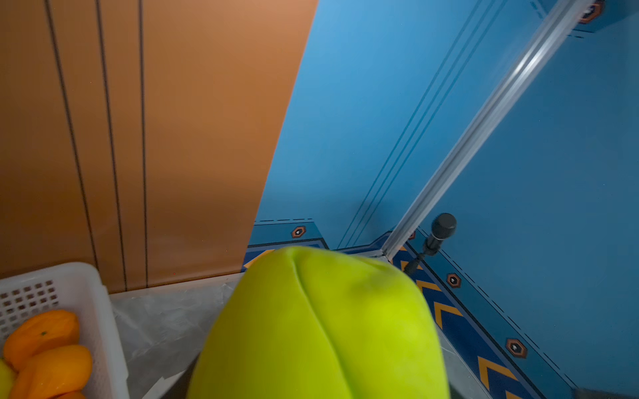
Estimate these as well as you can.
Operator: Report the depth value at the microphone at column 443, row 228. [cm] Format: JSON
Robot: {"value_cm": 47.5}
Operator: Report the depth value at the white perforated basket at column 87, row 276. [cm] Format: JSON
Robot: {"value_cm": 35.4}
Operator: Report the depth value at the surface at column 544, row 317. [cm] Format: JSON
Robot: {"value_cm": 55.0}
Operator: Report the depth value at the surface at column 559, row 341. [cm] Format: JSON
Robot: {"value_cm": 52.9}
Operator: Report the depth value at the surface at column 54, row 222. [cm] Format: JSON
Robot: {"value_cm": 33.5}
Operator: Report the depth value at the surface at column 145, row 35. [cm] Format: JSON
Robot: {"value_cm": 26.0}
